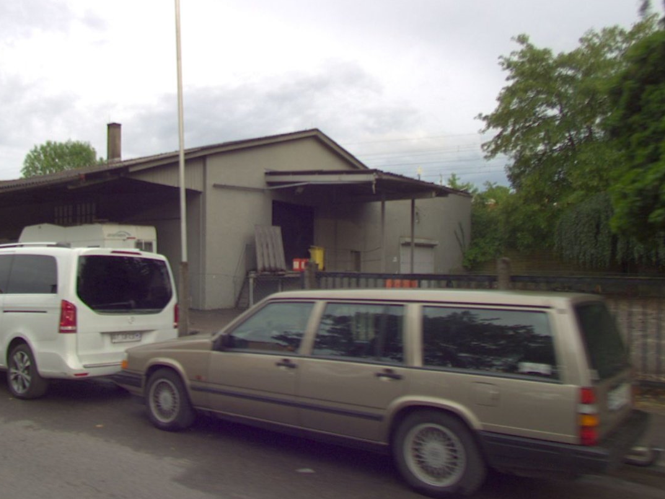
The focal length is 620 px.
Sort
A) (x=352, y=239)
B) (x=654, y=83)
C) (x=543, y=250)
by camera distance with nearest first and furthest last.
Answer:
(x=654, y=83) → (x=352, y=239) → (x=543, y=250)

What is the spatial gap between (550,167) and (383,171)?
60.2ft

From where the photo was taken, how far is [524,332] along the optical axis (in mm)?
4269

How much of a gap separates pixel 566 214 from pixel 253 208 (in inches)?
697

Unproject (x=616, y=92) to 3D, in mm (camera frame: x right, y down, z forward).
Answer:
(3386, -1843, 8179)

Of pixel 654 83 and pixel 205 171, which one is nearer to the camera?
pixel 654 83

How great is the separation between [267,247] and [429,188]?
6447mm

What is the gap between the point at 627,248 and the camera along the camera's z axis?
30.7m

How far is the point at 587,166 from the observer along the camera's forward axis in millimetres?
33349

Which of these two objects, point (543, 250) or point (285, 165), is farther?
point (543, 250)

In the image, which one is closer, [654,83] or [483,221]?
[654,83]

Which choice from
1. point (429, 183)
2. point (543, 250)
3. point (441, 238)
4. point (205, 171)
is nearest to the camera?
point (205, 171)

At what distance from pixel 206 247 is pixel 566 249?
64.2ft

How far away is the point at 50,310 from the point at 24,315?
1.69 ft

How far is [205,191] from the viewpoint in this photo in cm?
1993

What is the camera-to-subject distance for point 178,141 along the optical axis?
11.6 meters

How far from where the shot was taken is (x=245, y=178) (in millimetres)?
21556

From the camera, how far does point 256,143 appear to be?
2168cm

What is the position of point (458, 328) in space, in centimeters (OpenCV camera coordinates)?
(88, 55, 465)

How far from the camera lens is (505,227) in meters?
37.5

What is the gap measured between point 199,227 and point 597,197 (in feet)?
67.4

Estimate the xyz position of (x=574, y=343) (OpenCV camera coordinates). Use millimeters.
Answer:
(1455, 557, 4062)

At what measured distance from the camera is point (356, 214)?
91.3 ft
